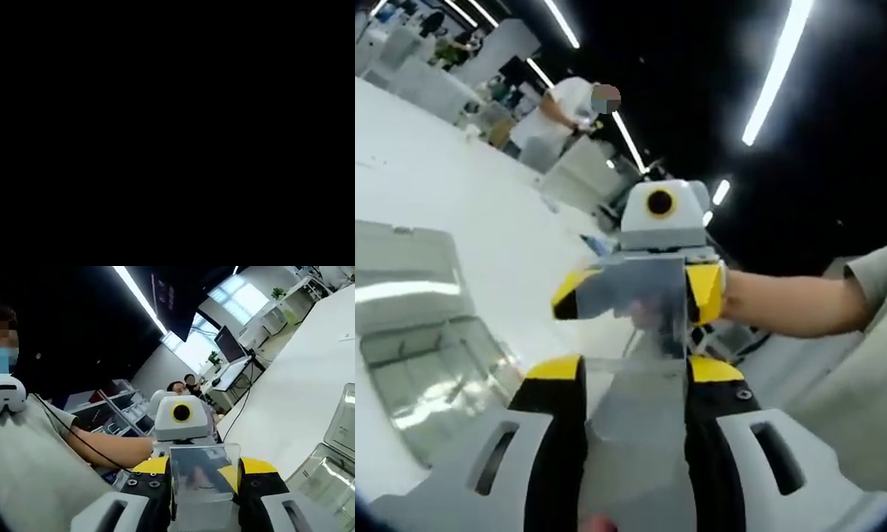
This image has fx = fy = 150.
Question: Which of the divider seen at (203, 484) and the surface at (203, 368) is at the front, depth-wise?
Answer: The divider seen at (203, 484).

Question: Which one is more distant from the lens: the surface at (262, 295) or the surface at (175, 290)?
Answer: The surface at (262, 295).

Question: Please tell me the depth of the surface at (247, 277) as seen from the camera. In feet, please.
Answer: 10.9 feet.

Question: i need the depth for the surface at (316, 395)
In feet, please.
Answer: 0.9 feet.

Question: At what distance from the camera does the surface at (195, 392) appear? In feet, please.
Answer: 10.2 feet.

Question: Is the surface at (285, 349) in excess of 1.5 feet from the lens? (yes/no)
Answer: Yes.

